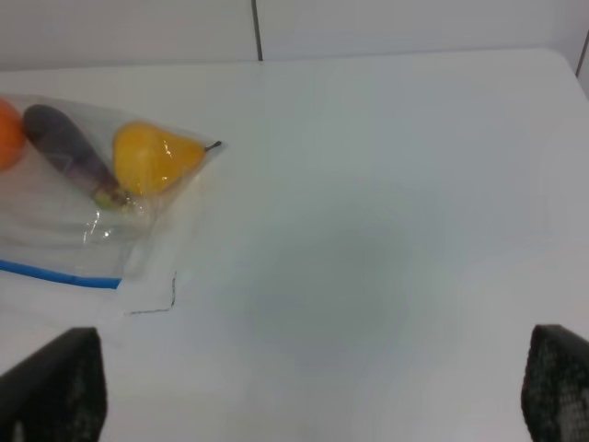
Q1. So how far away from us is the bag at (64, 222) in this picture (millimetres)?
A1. 532 millimetres

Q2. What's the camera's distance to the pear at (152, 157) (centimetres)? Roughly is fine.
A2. 53 centimetres

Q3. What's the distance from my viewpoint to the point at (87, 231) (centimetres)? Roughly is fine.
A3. 52 centimetres

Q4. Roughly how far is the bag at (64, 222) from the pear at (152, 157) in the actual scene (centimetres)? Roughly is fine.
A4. 10 centimetres

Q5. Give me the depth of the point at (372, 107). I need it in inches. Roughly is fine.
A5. 24 inches

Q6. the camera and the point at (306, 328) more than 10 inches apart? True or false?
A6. true

